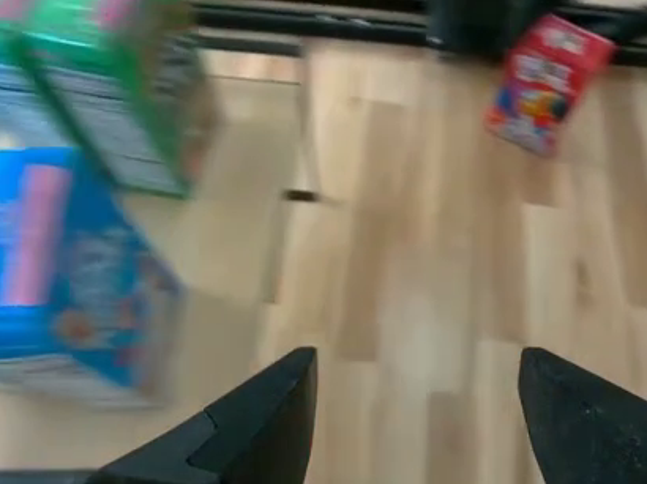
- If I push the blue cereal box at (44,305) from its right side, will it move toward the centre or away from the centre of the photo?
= away from the centre
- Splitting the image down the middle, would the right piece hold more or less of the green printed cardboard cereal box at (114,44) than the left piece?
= less
